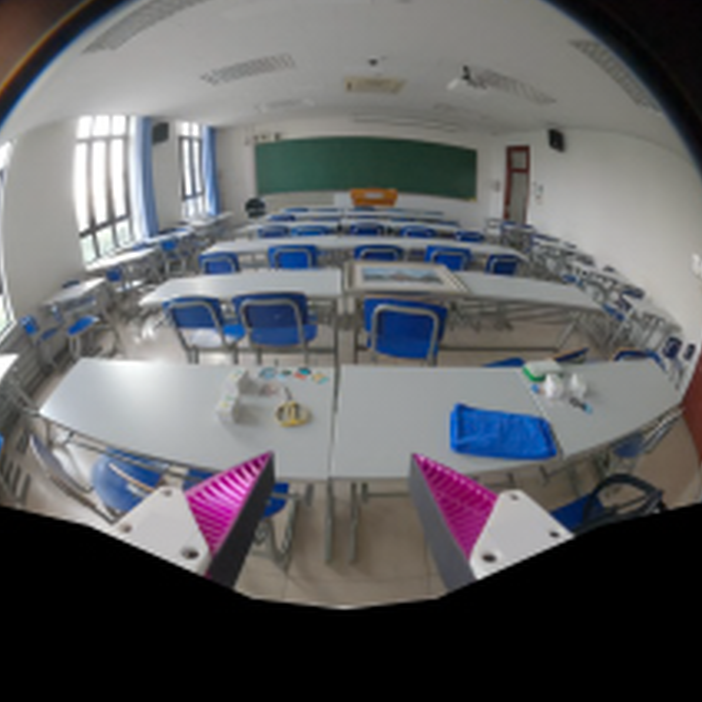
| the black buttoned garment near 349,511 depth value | can't see any black buttoned garment |
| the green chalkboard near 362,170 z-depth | 19.9 ft |
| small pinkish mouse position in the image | not in frame |
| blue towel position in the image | 498,432 |
